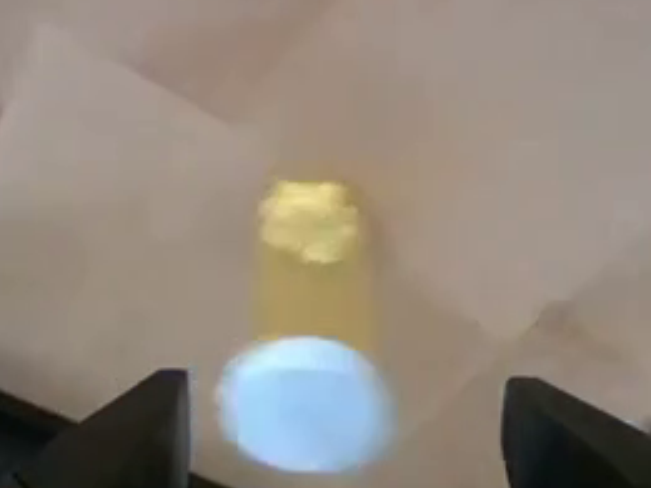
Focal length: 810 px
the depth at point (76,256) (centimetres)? 19.0 cm.
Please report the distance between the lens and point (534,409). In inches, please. 3.9 in.
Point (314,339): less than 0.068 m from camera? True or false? False.
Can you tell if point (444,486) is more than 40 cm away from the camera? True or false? False.
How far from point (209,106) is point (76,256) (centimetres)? 5.1 cm.
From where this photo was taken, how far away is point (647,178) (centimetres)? 18.4 cm.
